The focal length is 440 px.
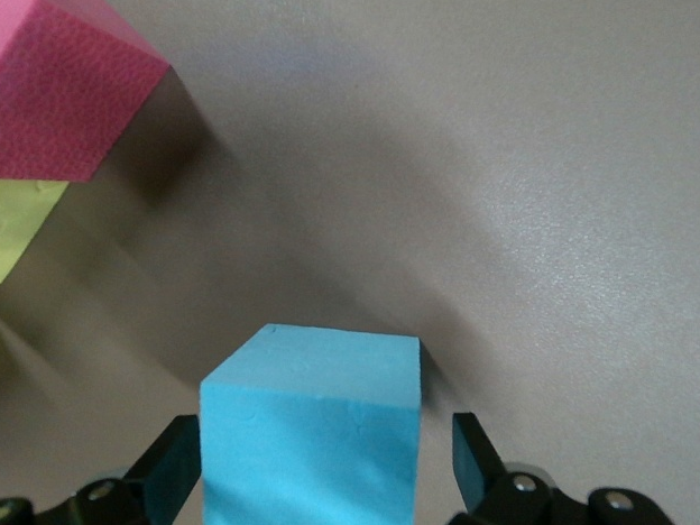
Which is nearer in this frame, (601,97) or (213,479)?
(213,479)

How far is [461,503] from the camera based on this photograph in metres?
0.18

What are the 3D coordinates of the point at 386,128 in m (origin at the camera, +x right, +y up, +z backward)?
(0.013, 0.049, -0.157)

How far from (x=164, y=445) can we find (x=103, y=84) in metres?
0.12

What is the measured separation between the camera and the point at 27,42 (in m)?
0.12

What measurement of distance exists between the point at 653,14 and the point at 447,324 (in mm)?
124

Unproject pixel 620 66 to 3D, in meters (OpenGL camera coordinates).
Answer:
(0.090, 0.065, -0.142)

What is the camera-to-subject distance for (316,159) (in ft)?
0.53

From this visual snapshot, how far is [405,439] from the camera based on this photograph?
0.11 m

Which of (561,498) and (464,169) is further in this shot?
(464,169)

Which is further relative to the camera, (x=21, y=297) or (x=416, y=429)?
(x=21, y=297)

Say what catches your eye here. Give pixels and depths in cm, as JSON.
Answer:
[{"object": "sky blue block", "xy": [313, 423], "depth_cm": 11.4}]

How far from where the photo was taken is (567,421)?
0.539 feet

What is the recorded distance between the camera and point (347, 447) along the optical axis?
0.11m

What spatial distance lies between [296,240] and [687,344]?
14.8cm

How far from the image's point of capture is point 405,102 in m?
0.15

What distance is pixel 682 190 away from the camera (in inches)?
5.72

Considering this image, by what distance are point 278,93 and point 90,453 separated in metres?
0.18
